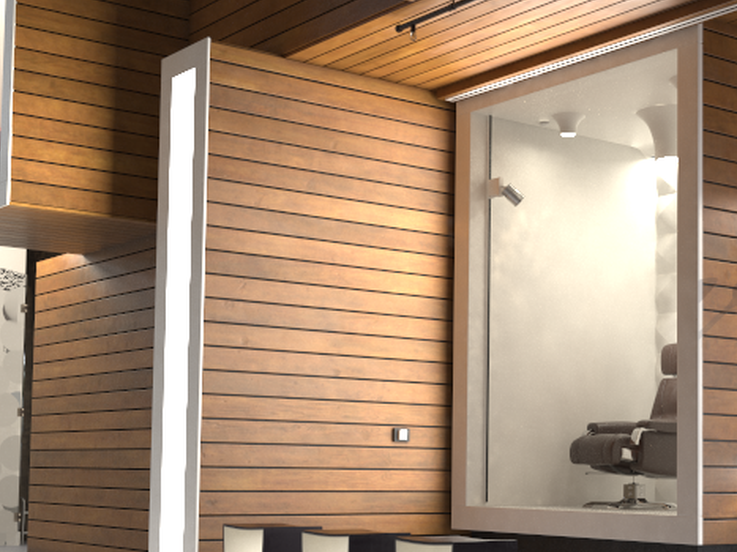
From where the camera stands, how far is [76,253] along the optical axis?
33.7 feet

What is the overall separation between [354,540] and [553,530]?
1922mm

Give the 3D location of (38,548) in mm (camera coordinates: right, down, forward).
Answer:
(-2501, 2067, 10601)

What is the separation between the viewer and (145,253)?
9.52 m

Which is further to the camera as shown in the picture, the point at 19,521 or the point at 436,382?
the point at 19,521

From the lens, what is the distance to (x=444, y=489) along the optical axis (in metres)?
8.60

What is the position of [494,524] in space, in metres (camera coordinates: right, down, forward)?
(0.75, 1.48, 8.23)

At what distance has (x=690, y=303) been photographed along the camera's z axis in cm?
713

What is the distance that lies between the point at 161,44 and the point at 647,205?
11.3ft

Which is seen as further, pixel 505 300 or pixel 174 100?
pixel 505 300

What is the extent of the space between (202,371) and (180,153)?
4.26ft

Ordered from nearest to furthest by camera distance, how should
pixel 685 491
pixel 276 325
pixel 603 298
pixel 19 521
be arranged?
1. pixel 685 491
2. pixel 276 325
3. pixel 603 298
4. pixel 19 521

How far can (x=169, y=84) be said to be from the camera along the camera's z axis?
8.32 m

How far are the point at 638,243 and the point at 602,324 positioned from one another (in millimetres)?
671

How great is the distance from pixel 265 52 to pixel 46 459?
4.04 metres

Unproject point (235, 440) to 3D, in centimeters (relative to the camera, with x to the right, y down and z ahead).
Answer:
(-74, 92, 780)

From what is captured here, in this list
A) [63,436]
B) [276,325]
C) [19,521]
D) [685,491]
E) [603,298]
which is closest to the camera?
[685,491]

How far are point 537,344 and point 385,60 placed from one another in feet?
6.77

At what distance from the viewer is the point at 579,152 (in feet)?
30.6

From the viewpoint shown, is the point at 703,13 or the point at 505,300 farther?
the point at 505,300

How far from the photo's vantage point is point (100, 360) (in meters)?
9.97

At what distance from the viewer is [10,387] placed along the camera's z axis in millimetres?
11854

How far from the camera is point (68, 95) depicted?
28.7ft
